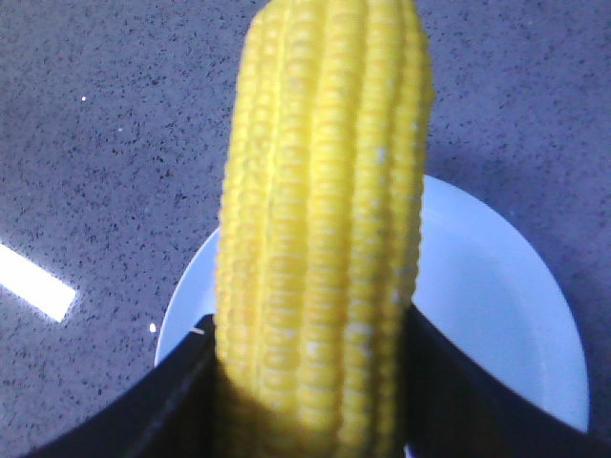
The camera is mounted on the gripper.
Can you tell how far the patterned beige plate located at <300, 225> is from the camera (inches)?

I'd need a view that shows the patterned beige plate, and this one doesn't.

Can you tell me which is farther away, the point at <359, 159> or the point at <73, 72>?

the point at <73, 72>

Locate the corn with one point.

<325, 239>

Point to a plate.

<496, 287>

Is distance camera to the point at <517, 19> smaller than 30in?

yes

